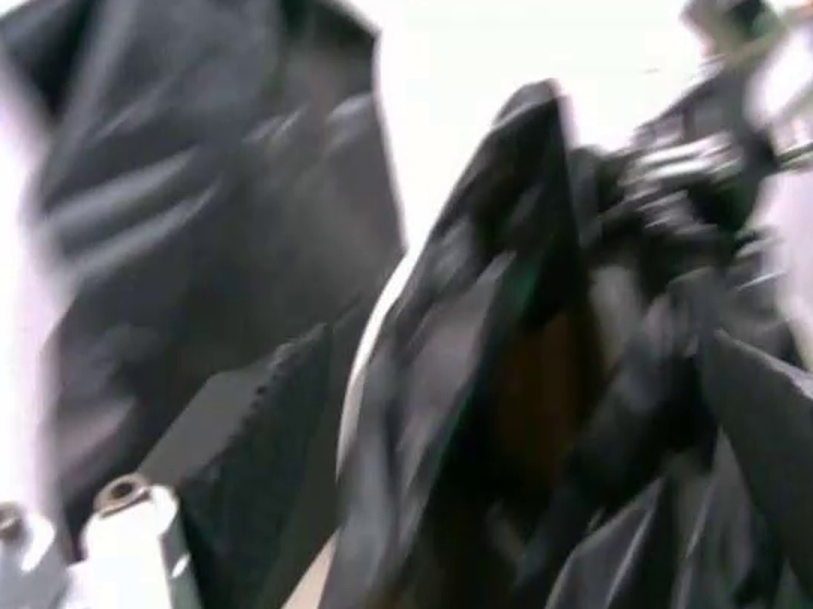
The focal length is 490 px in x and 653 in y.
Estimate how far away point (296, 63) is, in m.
0.366
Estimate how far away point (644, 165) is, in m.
0.287
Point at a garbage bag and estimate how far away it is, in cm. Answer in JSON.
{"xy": [215, 198], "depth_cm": 30.8}
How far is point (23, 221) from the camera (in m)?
0.266
